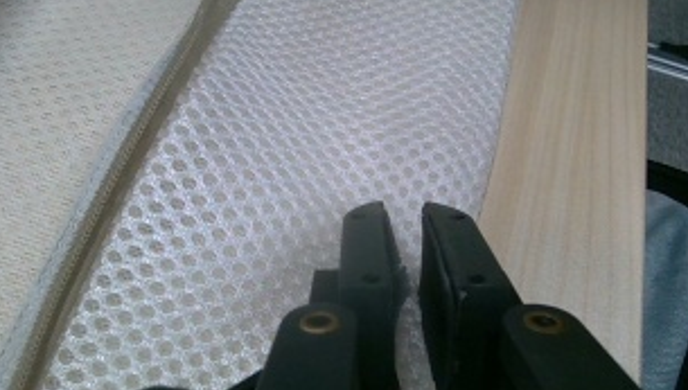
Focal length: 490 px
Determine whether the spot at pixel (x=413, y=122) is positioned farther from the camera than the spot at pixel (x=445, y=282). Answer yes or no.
yes
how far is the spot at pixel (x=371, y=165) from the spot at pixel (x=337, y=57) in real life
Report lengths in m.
0.037 m
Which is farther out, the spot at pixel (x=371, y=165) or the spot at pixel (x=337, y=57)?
the spot at pixel (x=337, y=57)
